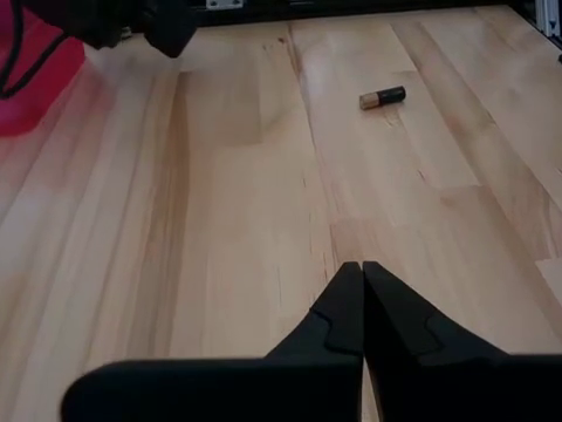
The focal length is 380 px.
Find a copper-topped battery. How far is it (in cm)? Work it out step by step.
Location: (391, 95)
Edges: (360, 102), (406, 92)
Apparent size = sqrt((406 - 360)^2 + (102 - 92)^2) = 47 px
Real size: about 5.0 cm
Depth = focal length * real size / apparent size = 380 * 5.0 / 47 = 40.4 cm
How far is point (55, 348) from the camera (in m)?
0.23
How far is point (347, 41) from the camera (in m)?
0.49
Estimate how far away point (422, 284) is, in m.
0.26
